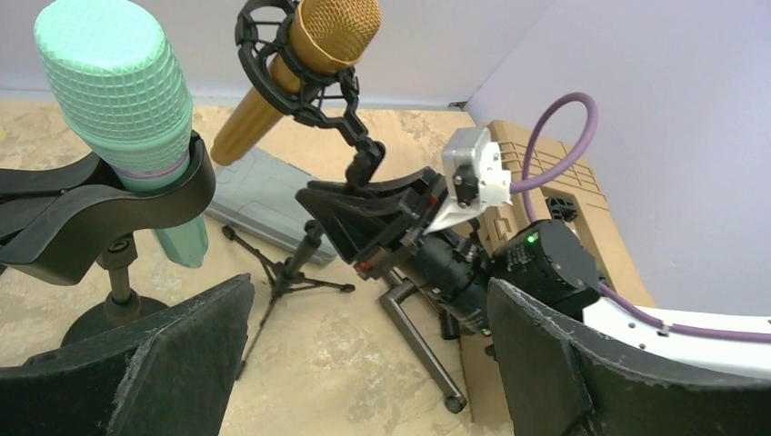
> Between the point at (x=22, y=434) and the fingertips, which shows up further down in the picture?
In the picture, the point at (x=22, y=434) appears further down.
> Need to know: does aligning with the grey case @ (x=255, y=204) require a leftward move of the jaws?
yes
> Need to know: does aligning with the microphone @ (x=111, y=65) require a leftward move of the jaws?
yes
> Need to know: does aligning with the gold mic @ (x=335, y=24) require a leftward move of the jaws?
yes
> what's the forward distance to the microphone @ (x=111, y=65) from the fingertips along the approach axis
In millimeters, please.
Roughly 38 millimeters ahead of the tips.
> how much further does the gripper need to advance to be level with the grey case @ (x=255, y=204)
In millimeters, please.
282 millimeters or so.
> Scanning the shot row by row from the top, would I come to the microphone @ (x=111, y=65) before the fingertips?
Yes.
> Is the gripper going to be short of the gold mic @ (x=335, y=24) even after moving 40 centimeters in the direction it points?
no
